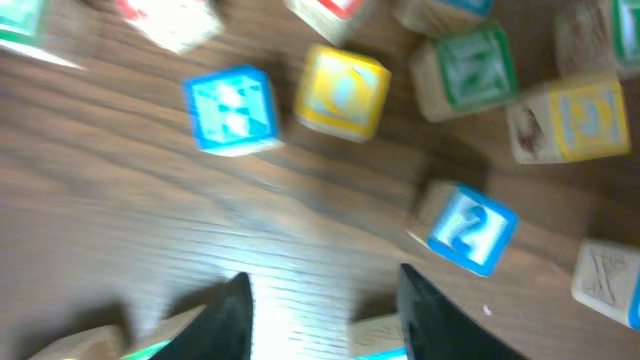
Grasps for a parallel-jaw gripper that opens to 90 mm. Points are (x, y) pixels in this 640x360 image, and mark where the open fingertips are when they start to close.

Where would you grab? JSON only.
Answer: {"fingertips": [[239, 174], [240, 61]]}

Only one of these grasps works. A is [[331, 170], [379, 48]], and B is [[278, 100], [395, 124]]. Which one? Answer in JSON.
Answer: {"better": "A", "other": "blocked"}

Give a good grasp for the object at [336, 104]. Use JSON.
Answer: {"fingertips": [[297, 83], [385, 107]]}

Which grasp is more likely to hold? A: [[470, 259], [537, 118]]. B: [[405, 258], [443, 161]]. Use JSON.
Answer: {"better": "B", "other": "finger_hits_object"}

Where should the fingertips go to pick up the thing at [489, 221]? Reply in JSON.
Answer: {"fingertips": [[420, 292], [482, 150]]}

